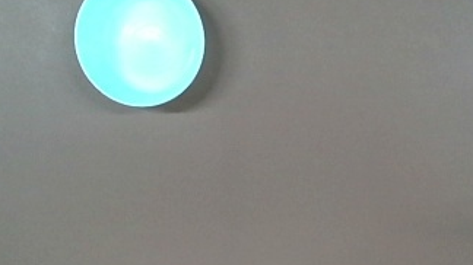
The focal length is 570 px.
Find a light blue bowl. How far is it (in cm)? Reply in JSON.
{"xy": [137, 25], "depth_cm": 54.4}
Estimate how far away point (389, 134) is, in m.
0.573
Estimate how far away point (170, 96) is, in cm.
53.2
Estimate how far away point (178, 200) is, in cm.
59.2
